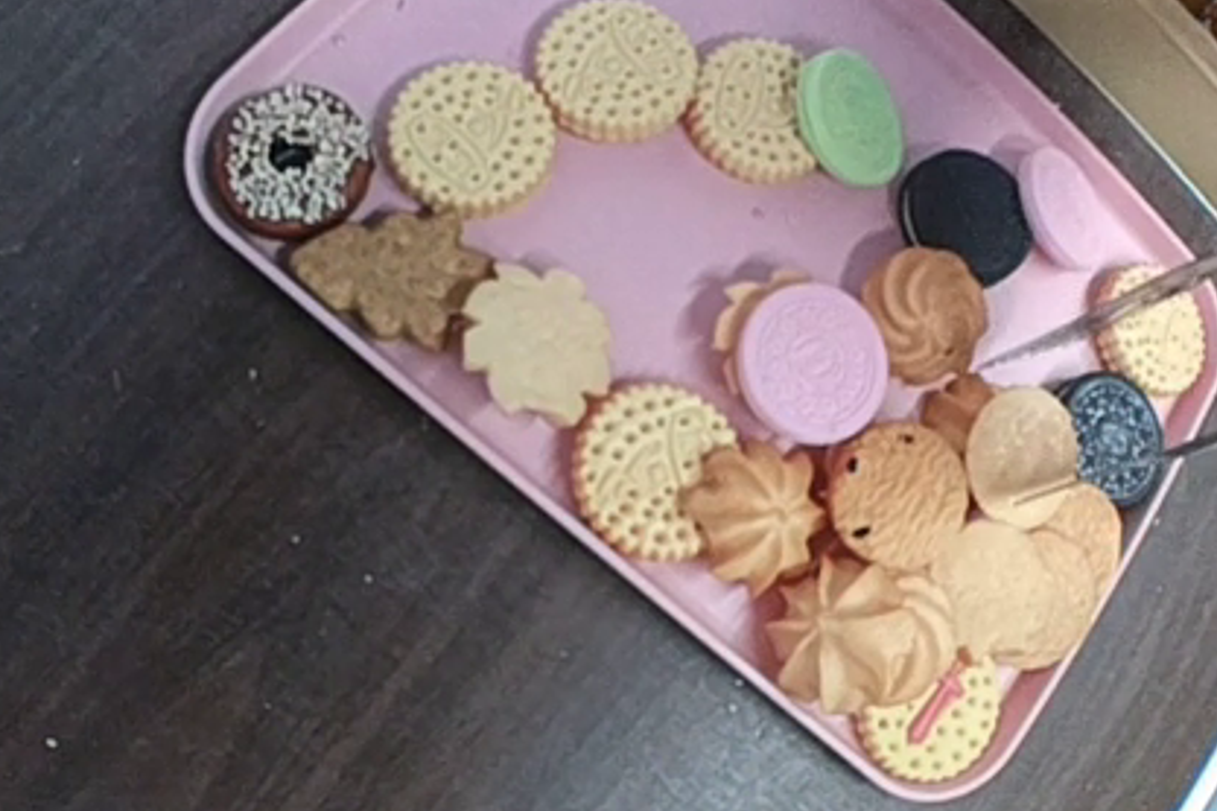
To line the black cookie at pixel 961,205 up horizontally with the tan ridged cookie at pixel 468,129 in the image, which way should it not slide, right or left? right
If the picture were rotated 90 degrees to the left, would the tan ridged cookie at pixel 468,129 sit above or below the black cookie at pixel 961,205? below
